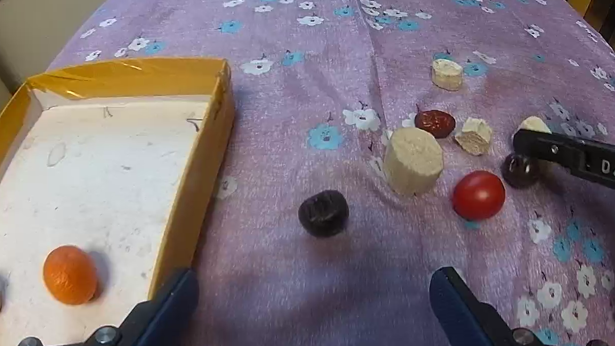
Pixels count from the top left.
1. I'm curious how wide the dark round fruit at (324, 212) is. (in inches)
1.0 inches.
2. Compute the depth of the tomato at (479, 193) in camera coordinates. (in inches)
6.1 inches.
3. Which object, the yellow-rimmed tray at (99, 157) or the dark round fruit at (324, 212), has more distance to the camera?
The yellow-rimmed tray.
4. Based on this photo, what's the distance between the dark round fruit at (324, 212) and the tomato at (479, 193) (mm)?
87 millimetres.
